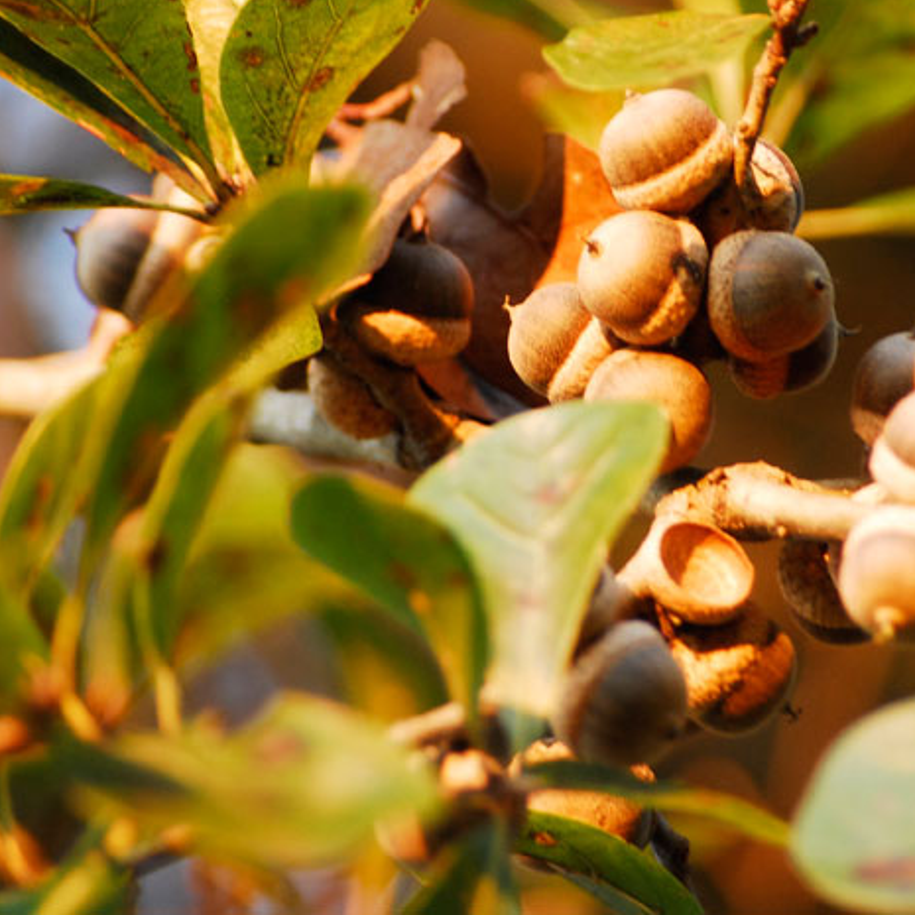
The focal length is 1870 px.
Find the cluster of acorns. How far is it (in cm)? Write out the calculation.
Location: (683, 278)
Edges: (632, 396), (731, 136)
Size in pixels = √((731 - 632)² + (396 - 136)²) = 278 px
Real size ≈ 2.6 cm
Depth = focal length · real size / size in pixels = 1870 · 2.6 / 278 = 17.5 cm
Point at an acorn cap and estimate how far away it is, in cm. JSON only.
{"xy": [908, 571], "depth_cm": 14.5}
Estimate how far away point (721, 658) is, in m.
0.165
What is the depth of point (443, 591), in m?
0.137
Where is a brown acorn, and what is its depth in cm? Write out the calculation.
Location: (664, 152)
Edges: (603, 162), (732, 140)
Size in pixels = √((732 - 603)² + (162 - 140)²) = 131 px
Real size ≈ 1.2 cm
Depth = focal length · real size / size in pixels = 1870 · 1.2 / 131 = 17.1 cm
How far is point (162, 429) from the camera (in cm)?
13.3
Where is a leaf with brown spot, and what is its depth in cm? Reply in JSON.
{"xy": [69, 6], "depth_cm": 16.9}
